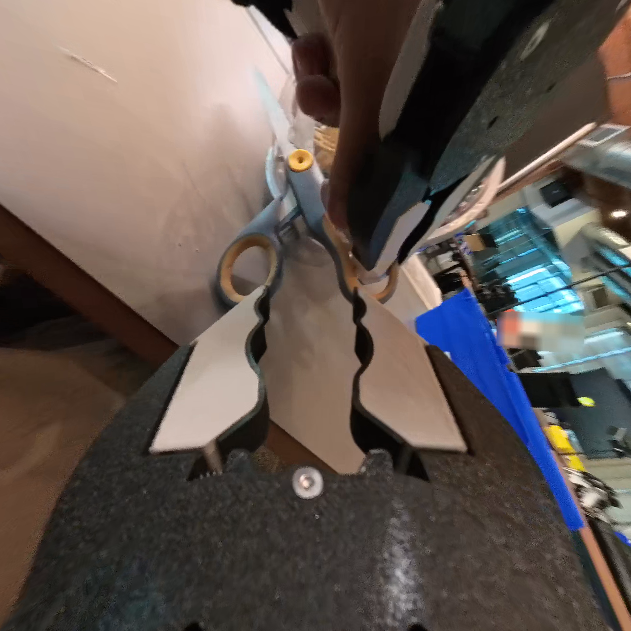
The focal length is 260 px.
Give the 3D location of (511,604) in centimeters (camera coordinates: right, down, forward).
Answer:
(2.9, 4.2, 3.8)

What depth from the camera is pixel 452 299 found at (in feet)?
1.524

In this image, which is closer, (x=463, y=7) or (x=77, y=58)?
(x=463, y=7)

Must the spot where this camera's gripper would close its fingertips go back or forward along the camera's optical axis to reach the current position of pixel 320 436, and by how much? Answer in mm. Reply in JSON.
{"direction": "forward", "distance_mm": 36}

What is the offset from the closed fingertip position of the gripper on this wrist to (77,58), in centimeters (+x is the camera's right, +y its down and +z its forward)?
(-14.4, -14.1, 0.7)

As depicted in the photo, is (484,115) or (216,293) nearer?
(484,115)

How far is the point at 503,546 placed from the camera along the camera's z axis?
0.145 feet

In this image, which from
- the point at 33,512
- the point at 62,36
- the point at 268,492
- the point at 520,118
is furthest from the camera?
the point at 62,36

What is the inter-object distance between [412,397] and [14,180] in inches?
6.99

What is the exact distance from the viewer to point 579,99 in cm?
44.4

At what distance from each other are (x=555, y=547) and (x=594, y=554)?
5.187 ft

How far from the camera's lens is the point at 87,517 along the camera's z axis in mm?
51

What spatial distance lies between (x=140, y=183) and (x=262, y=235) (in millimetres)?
78

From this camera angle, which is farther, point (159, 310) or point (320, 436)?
point (320, 436)

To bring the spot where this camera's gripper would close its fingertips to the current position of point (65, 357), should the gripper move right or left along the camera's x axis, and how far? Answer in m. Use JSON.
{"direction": "left", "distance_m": 0.153}

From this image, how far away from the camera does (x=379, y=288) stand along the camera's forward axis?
40.0 centimetres

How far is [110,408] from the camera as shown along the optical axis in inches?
6.61

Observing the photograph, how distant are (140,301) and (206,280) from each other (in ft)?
0.142

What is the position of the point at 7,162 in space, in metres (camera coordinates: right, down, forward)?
(-0.131, -0.065, 0.112)

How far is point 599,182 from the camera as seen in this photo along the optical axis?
15.896ft

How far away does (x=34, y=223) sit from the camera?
4.37 inches

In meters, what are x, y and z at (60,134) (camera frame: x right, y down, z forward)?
(-0.129, -0.092, 0.134)

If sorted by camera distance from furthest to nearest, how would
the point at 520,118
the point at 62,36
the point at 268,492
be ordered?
the point at 62,36
the point at 520,118
the point at 268,492

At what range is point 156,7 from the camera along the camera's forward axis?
24.9 centimetres

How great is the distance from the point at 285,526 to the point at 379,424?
3.2 centimetres

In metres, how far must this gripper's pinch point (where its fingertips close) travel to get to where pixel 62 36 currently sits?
0.214

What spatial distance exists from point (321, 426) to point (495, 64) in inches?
7.69
